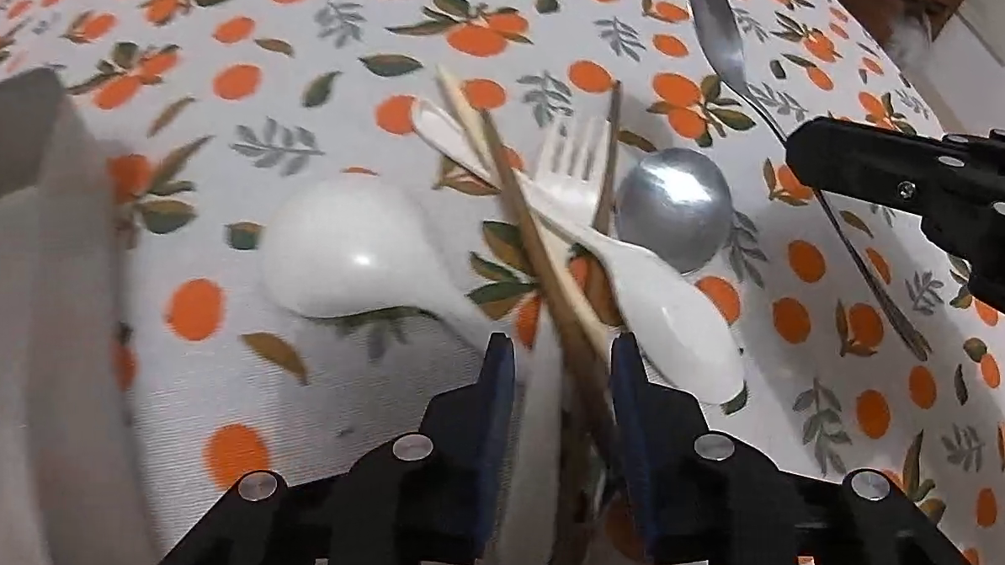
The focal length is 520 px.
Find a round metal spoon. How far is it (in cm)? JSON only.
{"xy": [672, 208], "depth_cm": 17.2}
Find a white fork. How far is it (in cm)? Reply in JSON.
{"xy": [569, 161], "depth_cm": 19.8}
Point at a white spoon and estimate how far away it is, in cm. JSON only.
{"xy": [648, 296], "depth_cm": 15.6}
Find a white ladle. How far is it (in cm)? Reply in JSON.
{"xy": [348, 248], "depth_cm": 14.2}
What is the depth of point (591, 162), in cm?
20.0
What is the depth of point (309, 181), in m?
0.165
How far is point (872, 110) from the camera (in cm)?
29.7
